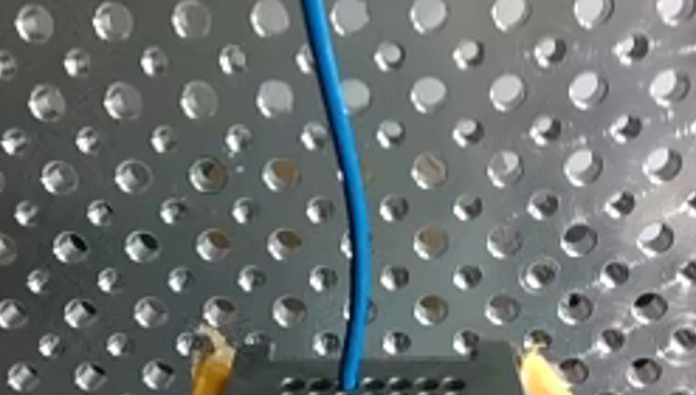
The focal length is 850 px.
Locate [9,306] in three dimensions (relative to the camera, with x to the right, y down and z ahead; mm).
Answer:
(-98, 32, 247)

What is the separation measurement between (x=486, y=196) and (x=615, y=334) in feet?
0.185

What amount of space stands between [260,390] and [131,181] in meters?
0.133

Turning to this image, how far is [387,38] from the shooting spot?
21.8cm

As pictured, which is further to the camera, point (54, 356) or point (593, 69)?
point (54, 356)

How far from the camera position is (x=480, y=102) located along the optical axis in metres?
0.221

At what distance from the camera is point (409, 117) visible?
8.77 inches

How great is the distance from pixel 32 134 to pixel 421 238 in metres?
0.108

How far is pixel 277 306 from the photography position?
0.240 meters

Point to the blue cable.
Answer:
[348, 159]

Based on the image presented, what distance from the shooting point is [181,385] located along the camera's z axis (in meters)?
0.248

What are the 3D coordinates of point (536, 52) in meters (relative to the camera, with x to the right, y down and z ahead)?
(0.048, -0.036, 0.218)

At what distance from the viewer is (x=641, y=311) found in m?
0.235

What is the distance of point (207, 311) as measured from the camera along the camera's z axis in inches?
9.50

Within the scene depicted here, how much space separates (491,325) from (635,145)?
2.45 inches

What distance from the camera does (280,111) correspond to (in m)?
0.225

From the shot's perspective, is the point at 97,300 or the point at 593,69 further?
the point at 97,300
